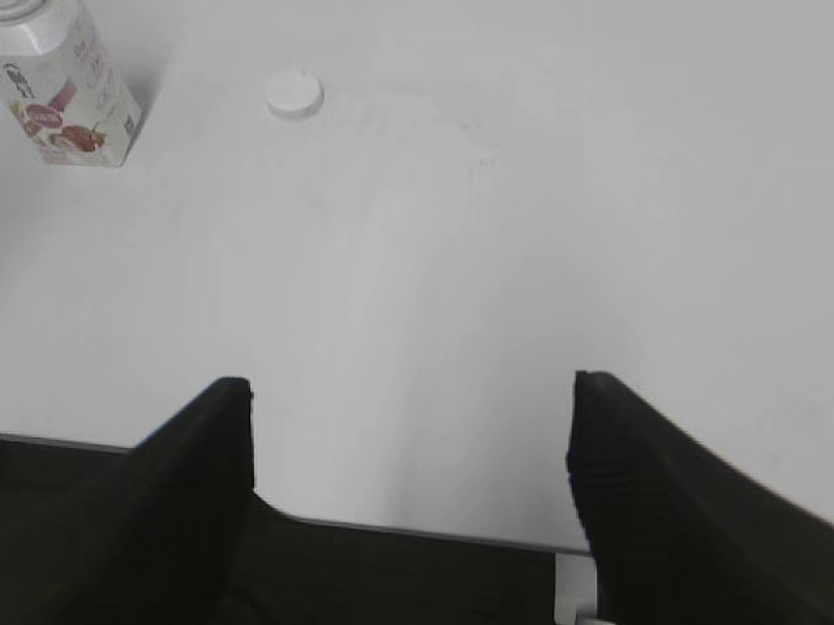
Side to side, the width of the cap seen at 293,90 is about 1.6 inches.
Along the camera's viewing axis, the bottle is 15.1 inches out.
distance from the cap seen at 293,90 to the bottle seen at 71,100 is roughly 5.6 inches
